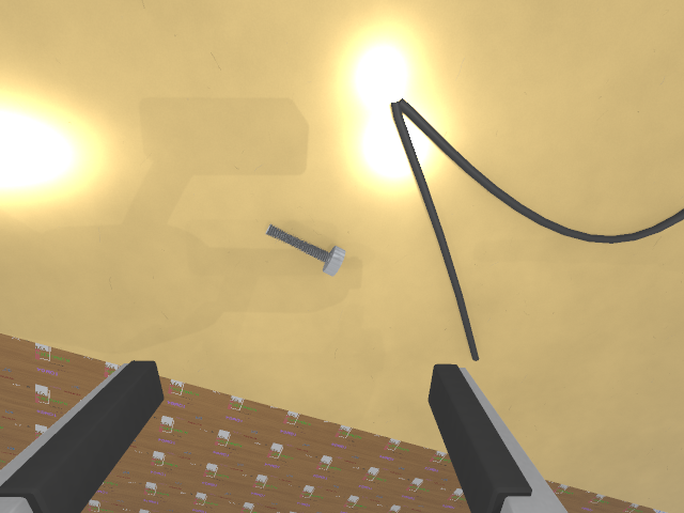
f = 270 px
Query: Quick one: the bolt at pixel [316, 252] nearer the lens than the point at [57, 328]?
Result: yes
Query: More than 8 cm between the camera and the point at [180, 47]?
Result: yes
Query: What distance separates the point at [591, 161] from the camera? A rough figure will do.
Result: 17 cm
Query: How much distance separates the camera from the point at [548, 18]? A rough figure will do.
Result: 14 cm
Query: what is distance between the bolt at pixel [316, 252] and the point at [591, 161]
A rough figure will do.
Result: 18 cm
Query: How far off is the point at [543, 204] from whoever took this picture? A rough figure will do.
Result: 18 cm
